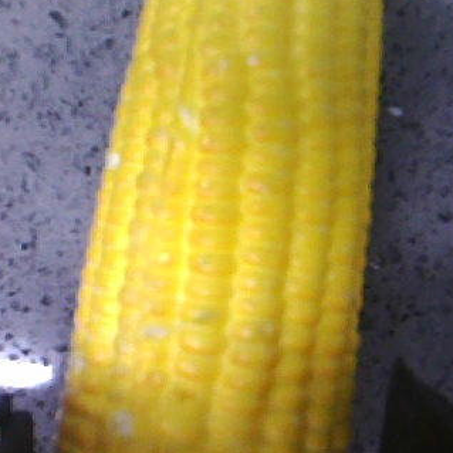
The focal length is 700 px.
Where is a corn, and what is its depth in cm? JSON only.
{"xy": [205, 438], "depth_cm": 10.7}
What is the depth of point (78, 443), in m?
0.114
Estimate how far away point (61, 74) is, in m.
0.153
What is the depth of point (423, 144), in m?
0.153
